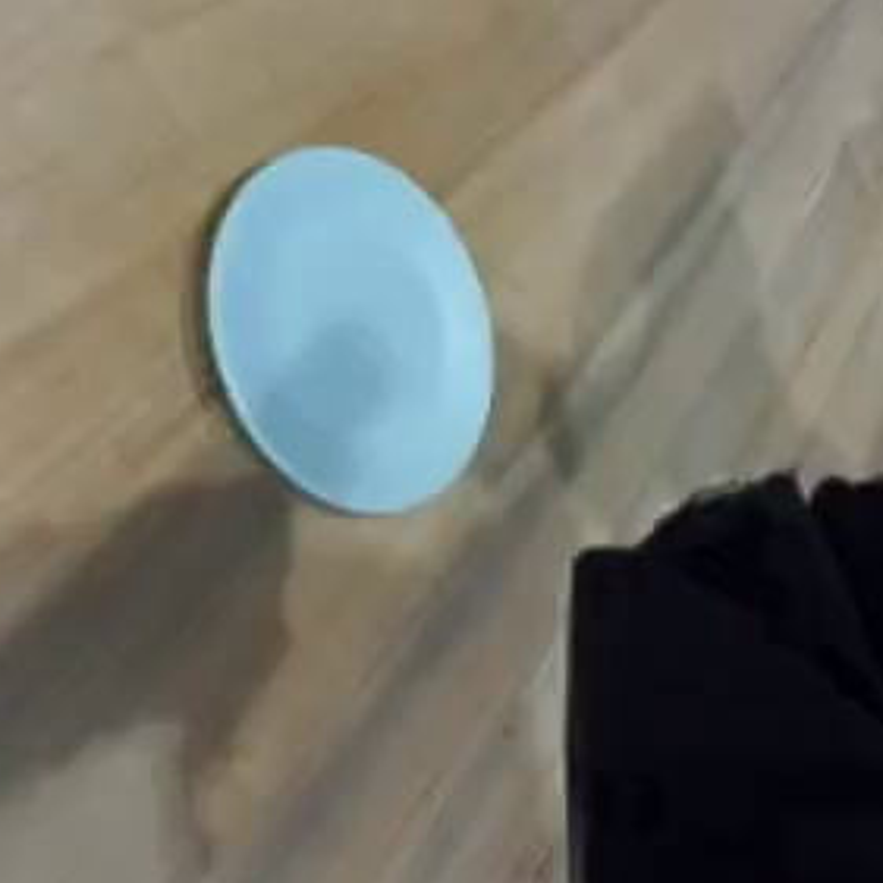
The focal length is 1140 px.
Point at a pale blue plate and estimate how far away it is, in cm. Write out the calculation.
Location: (347, 309)
Edges: (350, 152), (350, 510)
Span in the image = 510 - 152 = 358 px
True span ≈ 11.2 cm
Distance from the camera = focal length · true span / span in the image = 1140 · 11.2 / 358 = 35.7 cm
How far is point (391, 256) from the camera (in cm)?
36.7
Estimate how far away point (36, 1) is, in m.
0.29
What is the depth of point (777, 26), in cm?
64.3
